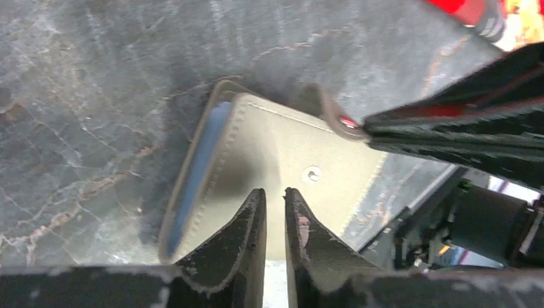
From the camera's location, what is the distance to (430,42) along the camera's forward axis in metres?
0.280

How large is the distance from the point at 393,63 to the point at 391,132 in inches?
4.75

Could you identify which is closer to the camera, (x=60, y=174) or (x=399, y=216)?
(x=60, y=174)

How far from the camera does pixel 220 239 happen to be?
94 millimetres

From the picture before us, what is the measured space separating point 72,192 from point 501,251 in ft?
1.107

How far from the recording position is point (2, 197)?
0.117m

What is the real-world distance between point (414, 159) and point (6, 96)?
278 millimetres

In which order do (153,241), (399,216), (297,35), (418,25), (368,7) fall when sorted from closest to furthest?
(153,241) < (297,35) < (368,7) < (418,25) < (399,216)

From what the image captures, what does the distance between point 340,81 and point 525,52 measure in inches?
3.59

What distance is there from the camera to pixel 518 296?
3.1 centimetres

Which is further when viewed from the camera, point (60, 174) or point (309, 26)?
point (309, 26)

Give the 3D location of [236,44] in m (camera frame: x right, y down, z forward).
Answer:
(-0.015, -0.046, 0.161)

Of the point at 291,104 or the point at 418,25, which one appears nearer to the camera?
the point at 291,104

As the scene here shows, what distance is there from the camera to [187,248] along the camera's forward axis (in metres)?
0.151

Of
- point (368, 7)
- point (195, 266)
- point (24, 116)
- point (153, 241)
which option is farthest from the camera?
point (368, 7)

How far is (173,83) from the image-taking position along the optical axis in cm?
14.6

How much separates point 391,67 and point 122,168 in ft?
0.600

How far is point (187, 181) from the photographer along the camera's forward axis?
15.8 centimetres

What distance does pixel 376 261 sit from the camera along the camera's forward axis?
305 millimetres

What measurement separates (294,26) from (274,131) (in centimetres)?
6.7

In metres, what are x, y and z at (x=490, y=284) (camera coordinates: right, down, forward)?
(0.019, 0.011, 0.032)

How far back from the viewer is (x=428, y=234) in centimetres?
34.2

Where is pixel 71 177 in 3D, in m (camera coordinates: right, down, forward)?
(-0.067, 0.008, 0.129)
